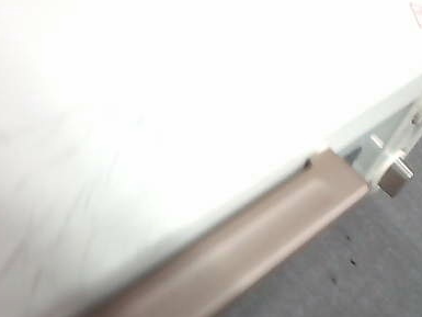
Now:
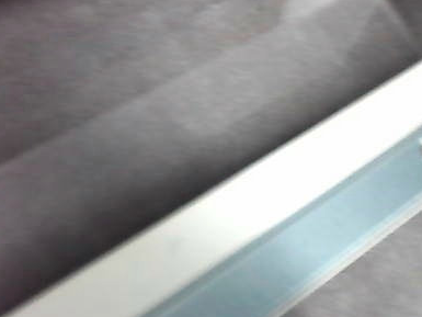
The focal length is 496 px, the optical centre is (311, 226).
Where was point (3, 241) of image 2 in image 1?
out of view
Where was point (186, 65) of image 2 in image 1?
out of view
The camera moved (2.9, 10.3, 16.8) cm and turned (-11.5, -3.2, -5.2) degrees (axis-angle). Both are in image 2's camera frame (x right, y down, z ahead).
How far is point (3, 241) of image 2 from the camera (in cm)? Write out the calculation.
Match in image 1: out of view, so can't triangulate
Depth ≈ 16.4 cm
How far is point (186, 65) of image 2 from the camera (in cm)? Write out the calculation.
Match in image 1: out of view, so can't triangulate
Depth ≈ 19.8 cm
